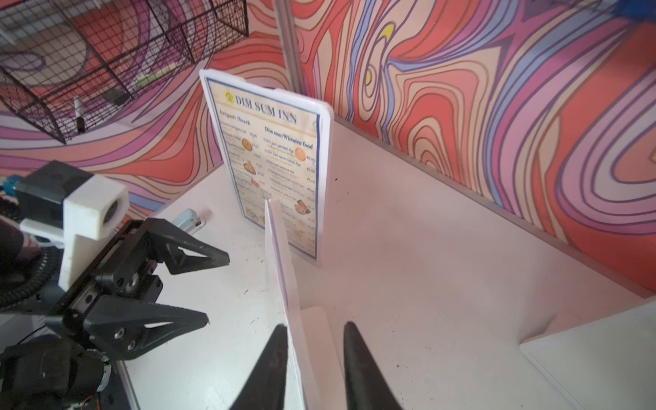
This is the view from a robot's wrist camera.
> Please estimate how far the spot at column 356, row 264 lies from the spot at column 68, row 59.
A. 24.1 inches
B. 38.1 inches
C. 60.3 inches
A
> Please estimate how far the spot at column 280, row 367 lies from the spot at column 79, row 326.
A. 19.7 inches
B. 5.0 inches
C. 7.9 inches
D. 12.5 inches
C
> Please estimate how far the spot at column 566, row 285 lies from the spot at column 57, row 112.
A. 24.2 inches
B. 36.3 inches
B
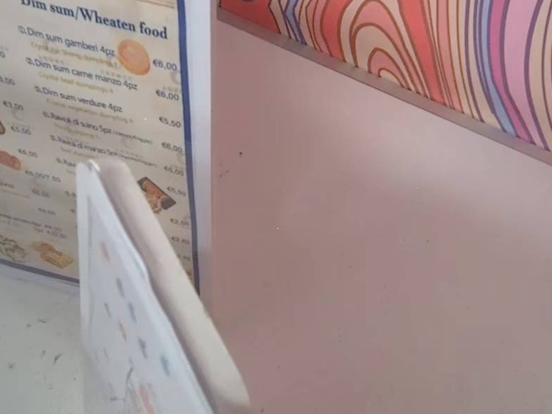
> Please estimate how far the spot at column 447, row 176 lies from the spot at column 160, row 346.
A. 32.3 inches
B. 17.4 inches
B
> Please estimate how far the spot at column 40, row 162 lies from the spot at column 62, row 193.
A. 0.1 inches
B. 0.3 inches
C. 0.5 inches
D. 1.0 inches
D
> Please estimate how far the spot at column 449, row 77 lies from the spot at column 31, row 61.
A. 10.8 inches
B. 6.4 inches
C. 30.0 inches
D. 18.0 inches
D
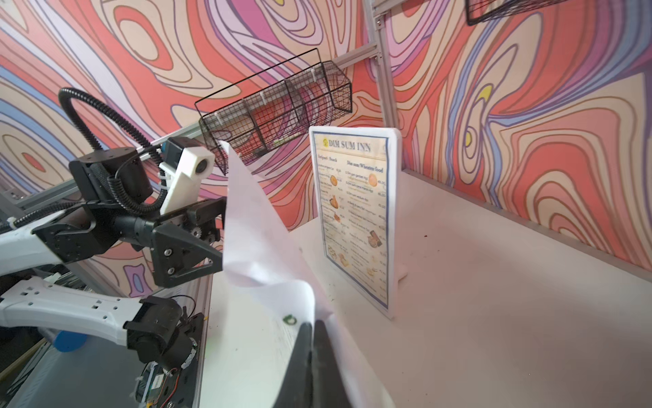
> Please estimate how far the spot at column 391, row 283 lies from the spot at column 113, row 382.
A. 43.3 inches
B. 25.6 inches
B
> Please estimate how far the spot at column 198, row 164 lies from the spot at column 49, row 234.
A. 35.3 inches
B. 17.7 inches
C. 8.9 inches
C
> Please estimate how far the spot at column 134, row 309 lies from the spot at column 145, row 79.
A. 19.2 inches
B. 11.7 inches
A
